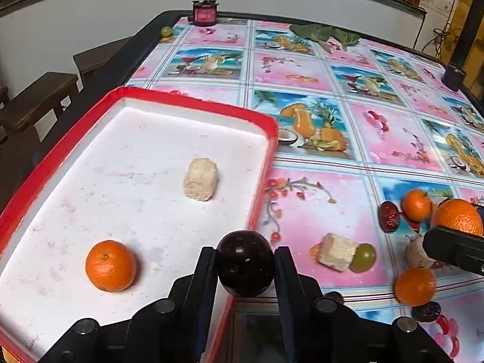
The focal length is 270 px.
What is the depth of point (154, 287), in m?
0.181
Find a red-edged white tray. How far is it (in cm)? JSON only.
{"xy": [118, 99], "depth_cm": 30.2}
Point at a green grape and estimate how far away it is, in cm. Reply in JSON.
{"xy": [363, 258], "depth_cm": 19.4}
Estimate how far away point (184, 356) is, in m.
0.065
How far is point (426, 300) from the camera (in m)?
0.167
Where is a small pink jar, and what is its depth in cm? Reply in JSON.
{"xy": [205, 12], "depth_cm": 53.3}
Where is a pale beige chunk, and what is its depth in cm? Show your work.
Location: (201, 179)
Edge pixels: (194, 199), (208, 158)
Size in pixels = √((208 − 194)² + (199 − 158)²) = 43 px
Real size ≈ 3.8 cm
Depth = focal length × real size / size in pixels = 270 × 3.8 / 43 = 23.9 cm
